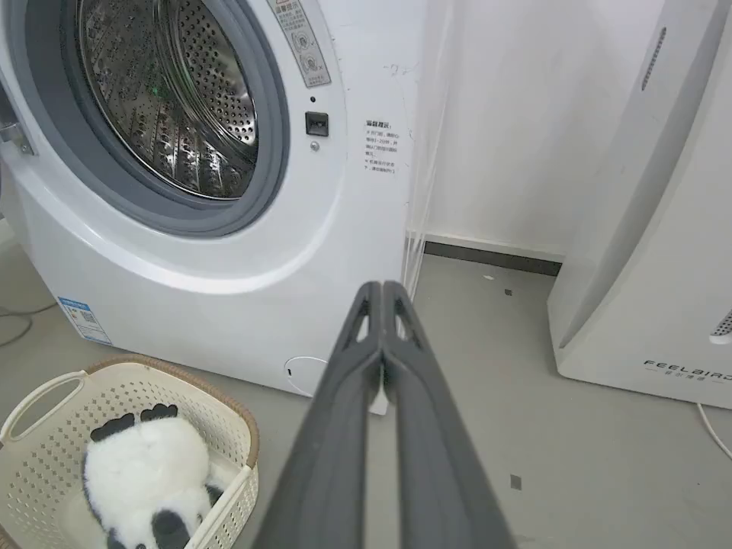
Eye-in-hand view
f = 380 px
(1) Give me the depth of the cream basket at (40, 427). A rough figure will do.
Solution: Roughly 19 in from the viewpoint.
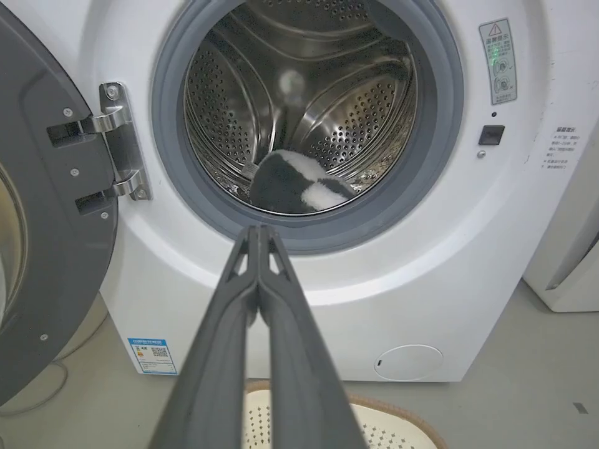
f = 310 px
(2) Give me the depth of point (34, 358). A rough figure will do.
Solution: Roughly 12 in from the viewpoint.
